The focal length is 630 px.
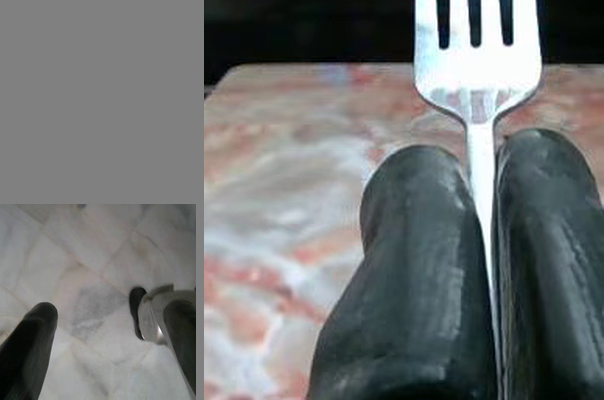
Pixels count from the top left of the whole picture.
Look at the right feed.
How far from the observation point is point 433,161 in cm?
9.3

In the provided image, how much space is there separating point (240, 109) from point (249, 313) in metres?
0.425

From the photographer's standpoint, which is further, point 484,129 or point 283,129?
point 283,129

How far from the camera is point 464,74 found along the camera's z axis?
0.383 ft

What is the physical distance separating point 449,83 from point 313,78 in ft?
2.571

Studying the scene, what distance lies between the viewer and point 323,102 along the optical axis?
2.543 feet

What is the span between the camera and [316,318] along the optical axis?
0.367 meters

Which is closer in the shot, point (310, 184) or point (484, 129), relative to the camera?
point (484, 129)

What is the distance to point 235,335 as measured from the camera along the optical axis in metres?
0.354

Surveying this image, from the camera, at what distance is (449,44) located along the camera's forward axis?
120 millimetres

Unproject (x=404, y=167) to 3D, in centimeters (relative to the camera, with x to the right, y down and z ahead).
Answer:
(0.0, -0.5, 9.2)

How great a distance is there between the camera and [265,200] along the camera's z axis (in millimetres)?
517

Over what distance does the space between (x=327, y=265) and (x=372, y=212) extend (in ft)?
1.101

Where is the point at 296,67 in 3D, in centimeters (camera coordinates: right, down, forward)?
(-14.9, -18.4, 92.2)

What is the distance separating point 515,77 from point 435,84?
15 millimetres

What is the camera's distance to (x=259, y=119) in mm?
712

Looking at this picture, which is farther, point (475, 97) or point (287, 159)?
point (287, 159)
